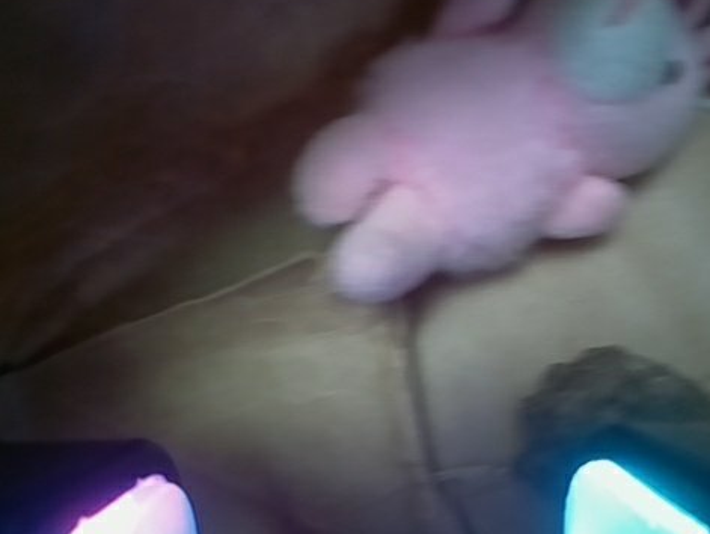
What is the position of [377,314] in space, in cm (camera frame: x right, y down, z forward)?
(0.5, 1.0, 10.1)

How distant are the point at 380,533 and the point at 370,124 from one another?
0.254 feet

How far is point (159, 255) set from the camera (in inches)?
4.29

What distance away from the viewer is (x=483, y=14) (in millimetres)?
83

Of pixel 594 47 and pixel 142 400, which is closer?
pixel 594 47

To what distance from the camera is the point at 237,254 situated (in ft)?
0.353

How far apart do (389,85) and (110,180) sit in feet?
0.178

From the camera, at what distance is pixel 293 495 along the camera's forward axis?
0.325ft

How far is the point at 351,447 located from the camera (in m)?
0.099

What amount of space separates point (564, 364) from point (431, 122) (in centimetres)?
5.2

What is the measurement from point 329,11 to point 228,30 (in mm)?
18

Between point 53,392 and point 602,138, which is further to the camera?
point 53,392

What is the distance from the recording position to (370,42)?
92 mm

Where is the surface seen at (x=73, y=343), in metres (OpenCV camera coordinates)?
(-0.064, 0.017, 0.111)

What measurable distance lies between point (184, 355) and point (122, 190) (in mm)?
36

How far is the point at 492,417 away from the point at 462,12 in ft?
0.242

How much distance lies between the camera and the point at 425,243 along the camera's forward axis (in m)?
0.082

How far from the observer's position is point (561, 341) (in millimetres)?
98

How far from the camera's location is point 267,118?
0.331 ft

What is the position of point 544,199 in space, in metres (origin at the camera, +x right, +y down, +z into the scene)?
(0.032, -0.012, 0.085)

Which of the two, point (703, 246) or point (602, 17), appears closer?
point (602, 17)
